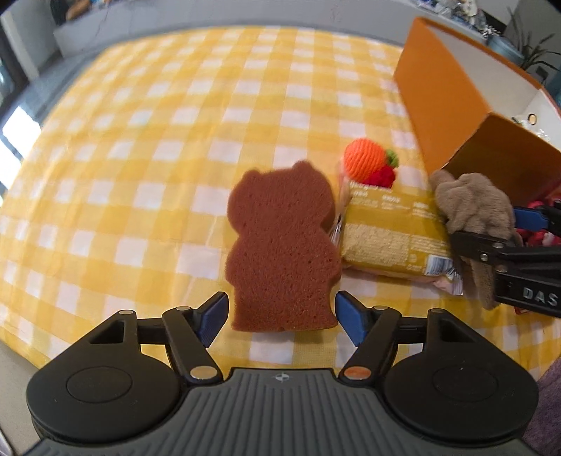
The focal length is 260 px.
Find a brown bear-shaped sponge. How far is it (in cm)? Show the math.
Position in the image: (280, 245)
Opposite edges: (228, 254), (332, 243)
Apparent size = √((332 − 228)² + (254 − 243)²) = 105 px
Real size ≈ 6.9 cm
Depth = focal length × real size ÷ apparent size = 260 × 6.9 ÷ 105 = 17.1 cm
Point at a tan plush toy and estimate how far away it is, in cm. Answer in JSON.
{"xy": [473, 203], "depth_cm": 15.3}
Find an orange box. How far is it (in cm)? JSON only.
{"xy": [441, 94], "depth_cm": 20.4}
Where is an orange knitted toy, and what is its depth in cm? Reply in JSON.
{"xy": [368, 164], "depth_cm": 21.0}
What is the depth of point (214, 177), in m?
0.232
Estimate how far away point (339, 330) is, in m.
0.185
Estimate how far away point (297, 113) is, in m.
0.270
